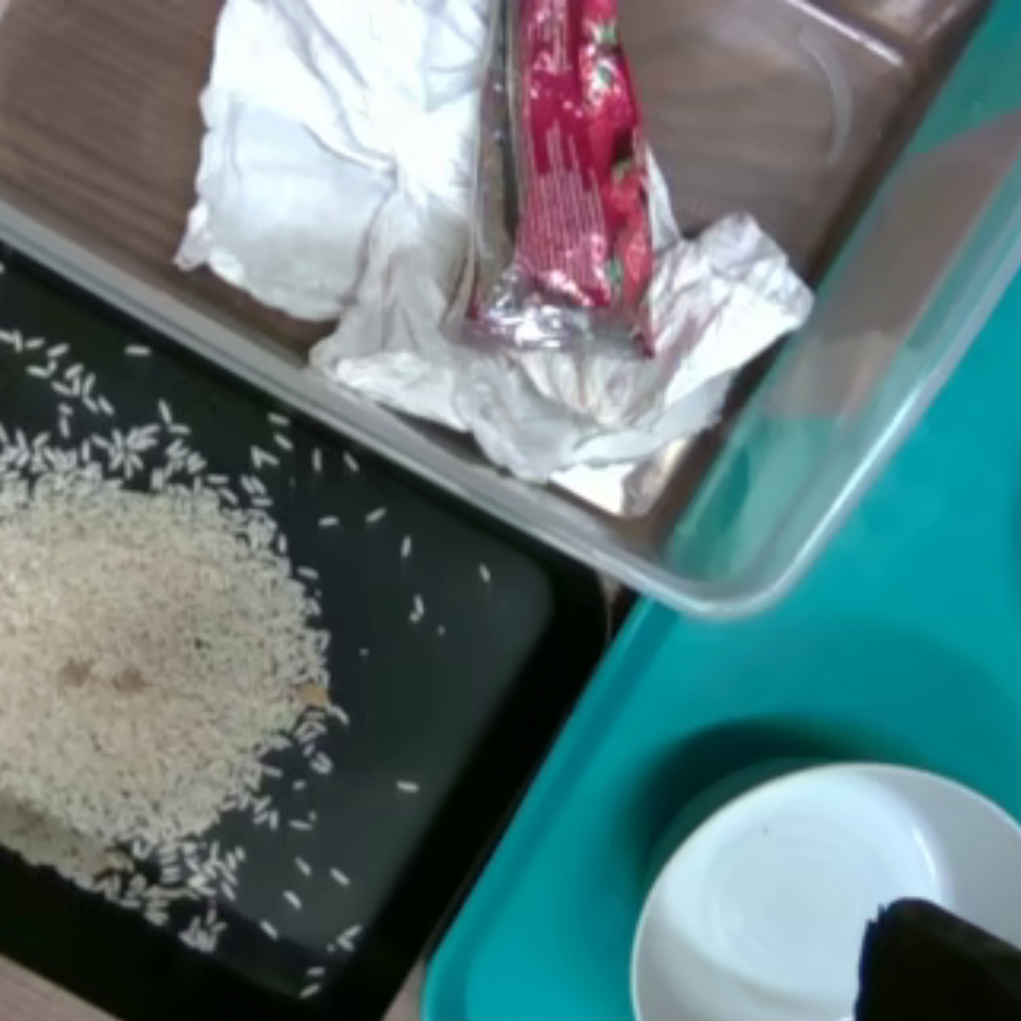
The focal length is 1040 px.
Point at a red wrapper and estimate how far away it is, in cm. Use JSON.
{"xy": [564, 192], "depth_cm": 26.2}
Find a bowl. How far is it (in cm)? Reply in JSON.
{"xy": [854, 838], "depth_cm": 32.2}
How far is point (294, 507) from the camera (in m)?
0.322
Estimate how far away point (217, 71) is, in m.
0.295
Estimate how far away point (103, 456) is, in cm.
32.2
